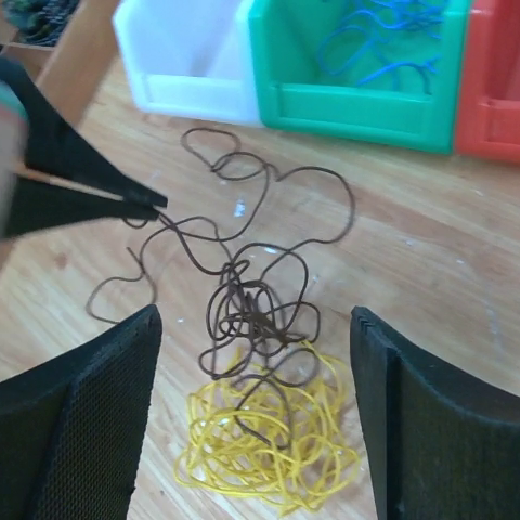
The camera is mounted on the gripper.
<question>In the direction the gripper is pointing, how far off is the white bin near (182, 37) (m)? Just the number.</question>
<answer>0.290</answer>
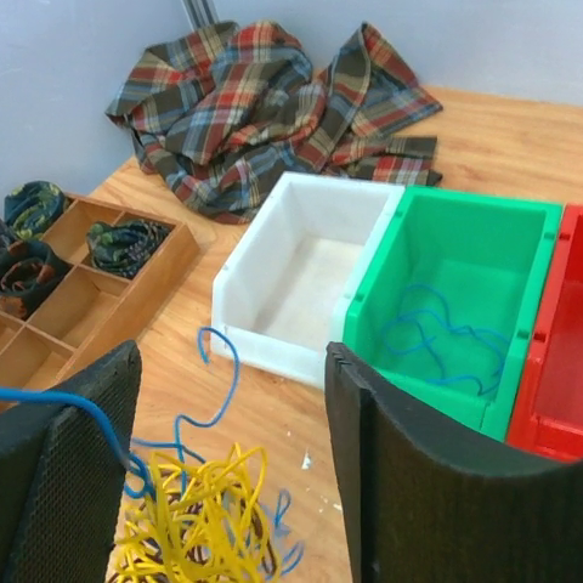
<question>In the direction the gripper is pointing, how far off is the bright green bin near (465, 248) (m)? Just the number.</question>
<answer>0.242</answer>
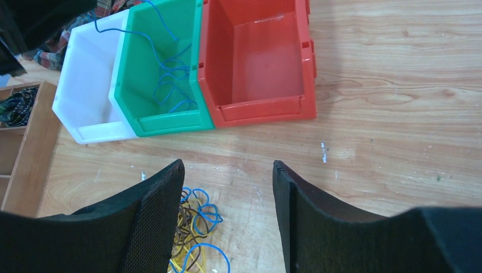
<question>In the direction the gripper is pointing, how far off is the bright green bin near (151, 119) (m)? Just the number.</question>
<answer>0.140</answer>
